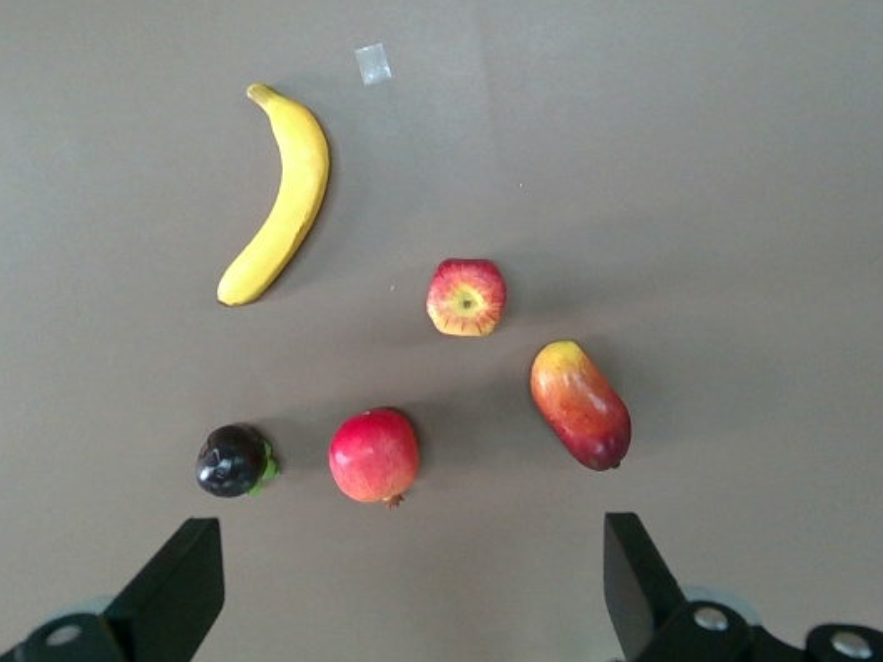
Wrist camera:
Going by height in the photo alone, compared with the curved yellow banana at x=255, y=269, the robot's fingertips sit lower.
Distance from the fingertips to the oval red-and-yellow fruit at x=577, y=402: 0.394m.
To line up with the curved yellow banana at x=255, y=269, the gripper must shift left.
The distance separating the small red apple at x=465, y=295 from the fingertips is 0.357m.
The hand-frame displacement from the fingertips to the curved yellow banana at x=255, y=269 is 0.161m to the left, 0.041m up and 0.383m forward.
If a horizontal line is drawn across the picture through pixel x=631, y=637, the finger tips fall above it.
